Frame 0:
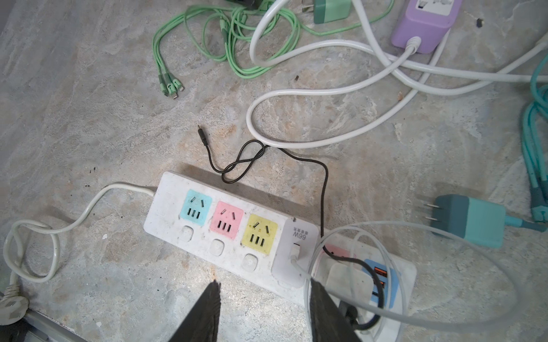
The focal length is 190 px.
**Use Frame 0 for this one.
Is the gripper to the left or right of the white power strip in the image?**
Right.

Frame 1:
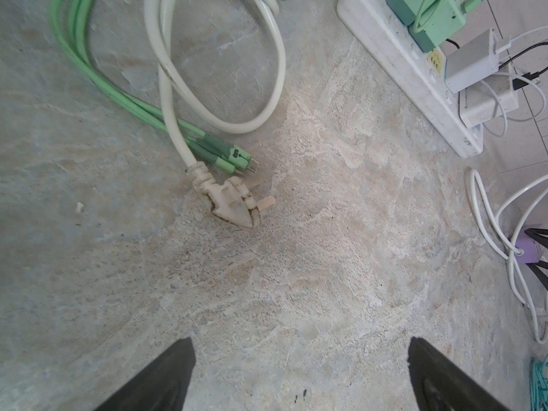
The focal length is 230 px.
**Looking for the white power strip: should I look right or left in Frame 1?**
Right.

